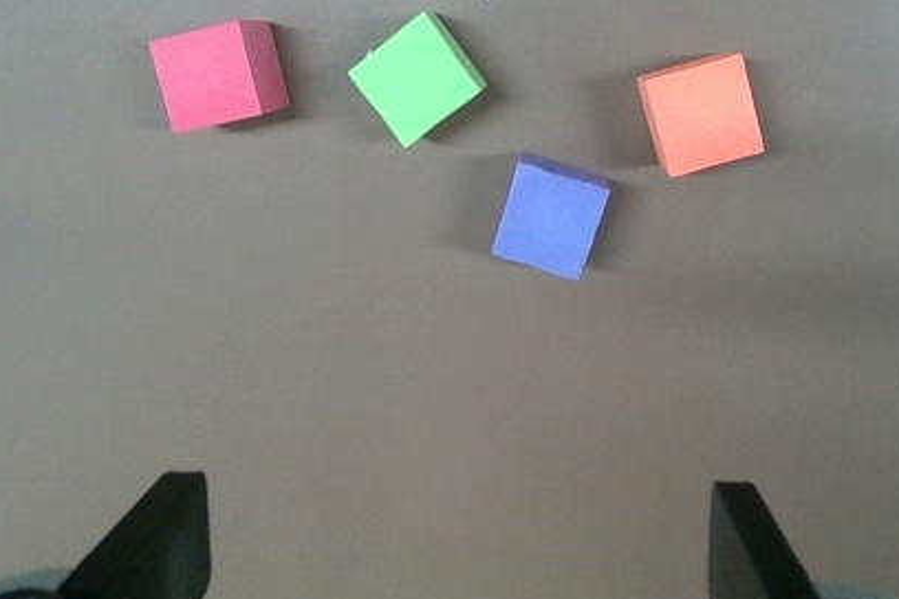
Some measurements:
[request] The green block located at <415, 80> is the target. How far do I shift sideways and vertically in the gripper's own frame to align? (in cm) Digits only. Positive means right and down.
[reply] -5.0, -10.4
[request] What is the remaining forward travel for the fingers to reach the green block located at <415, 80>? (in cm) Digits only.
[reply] 36.8
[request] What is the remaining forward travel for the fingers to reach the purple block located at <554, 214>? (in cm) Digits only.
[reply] 37.1
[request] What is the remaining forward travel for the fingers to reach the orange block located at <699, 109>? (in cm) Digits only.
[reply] 35.7
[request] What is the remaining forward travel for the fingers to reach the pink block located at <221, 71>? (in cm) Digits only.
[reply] 37.1
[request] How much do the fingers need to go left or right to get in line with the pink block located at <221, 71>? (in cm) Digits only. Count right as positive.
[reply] -17.0
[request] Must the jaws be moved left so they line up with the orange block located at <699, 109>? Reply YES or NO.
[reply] NO.
